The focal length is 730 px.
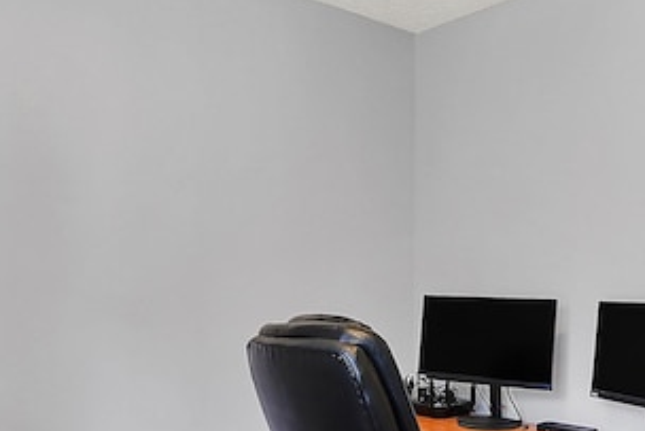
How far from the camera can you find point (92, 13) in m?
2.63

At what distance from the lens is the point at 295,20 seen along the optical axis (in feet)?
10.3

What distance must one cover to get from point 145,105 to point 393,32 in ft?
4.27

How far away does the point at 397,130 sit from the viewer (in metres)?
3.44

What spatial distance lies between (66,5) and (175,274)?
951mm

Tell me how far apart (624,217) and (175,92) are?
1697mm

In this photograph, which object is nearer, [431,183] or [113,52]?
[113,52]

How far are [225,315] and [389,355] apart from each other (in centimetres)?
131

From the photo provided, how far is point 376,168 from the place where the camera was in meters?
3.34

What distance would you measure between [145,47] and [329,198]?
93cm

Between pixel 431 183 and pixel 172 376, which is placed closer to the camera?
pixel 172 376

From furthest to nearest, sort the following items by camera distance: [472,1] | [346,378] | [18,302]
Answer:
[472,1], [18,302], [346,378]

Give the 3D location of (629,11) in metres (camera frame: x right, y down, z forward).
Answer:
(1.12, -0.74, 2.59)

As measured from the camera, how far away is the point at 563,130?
2796mm

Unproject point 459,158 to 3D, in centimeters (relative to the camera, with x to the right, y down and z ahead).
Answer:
(62, -26, 325)

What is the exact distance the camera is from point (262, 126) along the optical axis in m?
2.99

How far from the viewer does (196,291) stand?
9.05ft

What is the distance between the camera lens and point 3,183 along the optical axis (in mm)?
2393

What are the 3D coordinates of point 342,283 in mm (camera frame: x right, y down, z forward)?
(95, 298, 3161)

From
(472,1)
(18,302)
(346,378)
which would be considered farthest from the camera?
(472,1)

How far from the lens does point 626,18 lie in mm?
2597

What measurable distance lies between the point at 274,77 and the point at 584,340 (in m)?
1.62

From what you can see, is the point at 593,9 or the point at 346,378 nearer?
the point at 346,378
